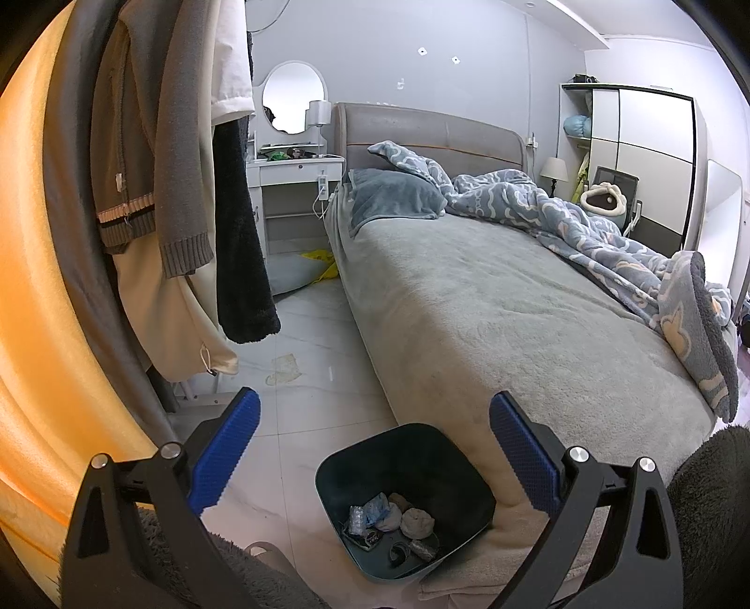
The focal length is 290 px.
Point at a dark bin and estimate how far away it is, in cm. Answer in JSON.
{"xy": [478, 499], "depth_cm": 32.8}
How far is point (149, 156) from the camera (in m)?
0.269
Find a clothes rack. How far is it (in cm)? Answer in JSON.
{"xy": [164, 188], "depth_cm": 25.8}
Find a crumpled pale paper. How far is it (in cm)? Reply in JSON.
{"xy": [284, 368], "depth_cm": 96.4}
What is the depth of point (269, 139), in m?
1.557
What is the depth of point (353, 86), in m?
1.544
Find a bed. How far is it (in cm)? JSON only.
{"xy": [469, 300], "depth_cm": 51.2}
